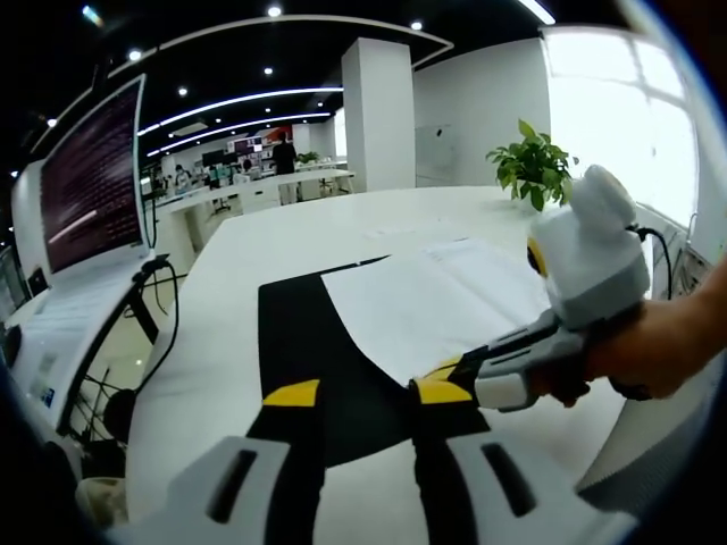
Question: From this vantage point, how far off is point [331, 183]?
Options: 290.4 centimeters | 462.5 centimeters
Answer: 462.5 centimeters

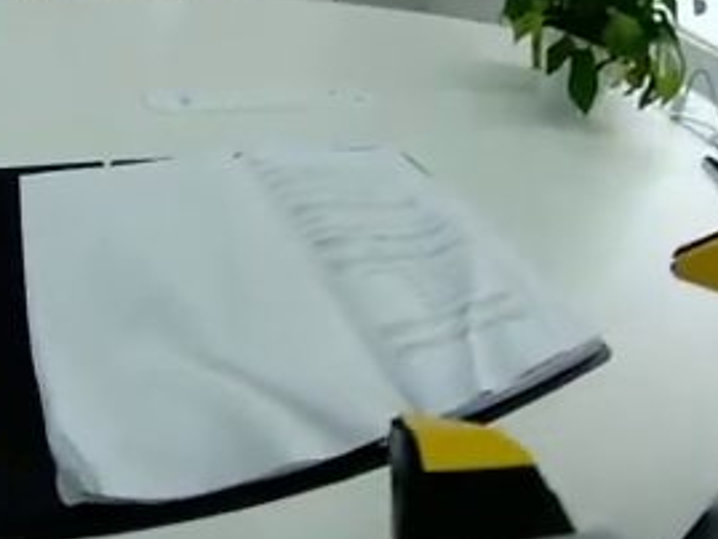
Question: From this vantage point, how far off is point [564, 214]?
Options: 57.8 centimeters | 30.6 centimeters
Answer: 57.8 centimeters

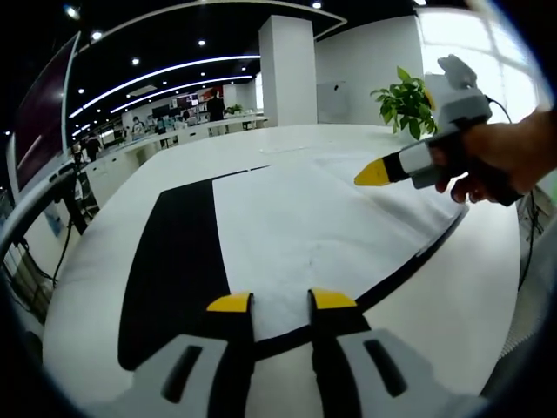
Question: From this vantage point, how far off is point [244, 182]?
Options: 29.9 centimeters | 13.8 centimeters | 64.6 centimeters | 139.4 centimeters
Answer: 29.9 centimeters

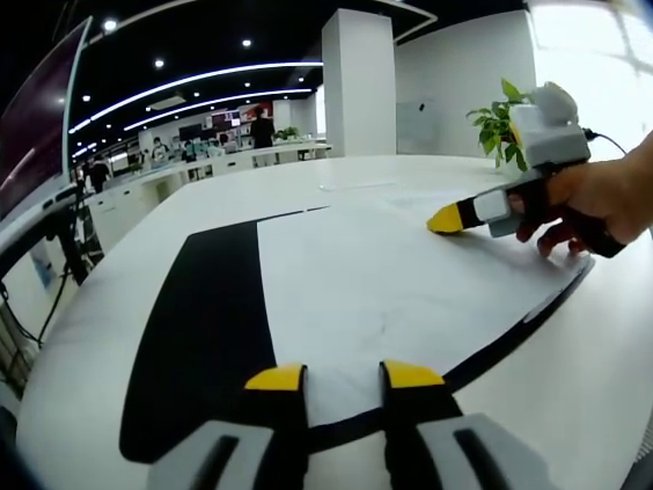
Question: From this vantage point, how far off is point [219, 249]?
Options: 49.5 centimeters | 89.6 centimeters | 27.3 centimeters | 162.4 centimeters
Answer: 27.3 centimeters

